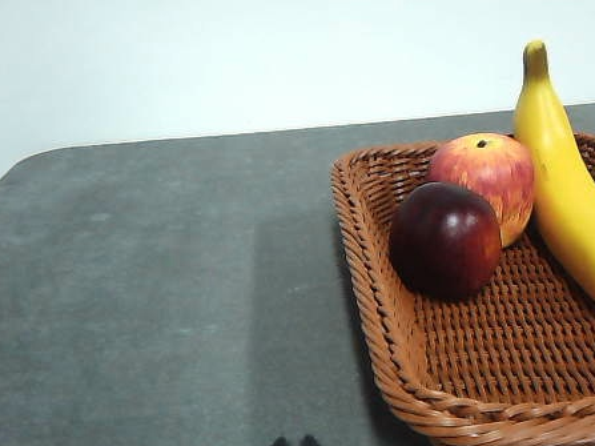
### To blur out the red apple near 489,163 for privacy, which half of the image should I blur, right or left?
right

### If we cropped this photo down to only its left half, would the dark red-purple round fruit near 443,232 still be in it?
no

### To move the red apple closer to the middle of the picture, which way would it have to go, right or left?
left

### If this photo were printed across a two-page spread, which page would the dark red-purple round fruit near 443,232 be on, left or right?
right

### Is the woven brown wicker basket near 527,382 neither right of the centre nor in the exact middle of the photo?
no

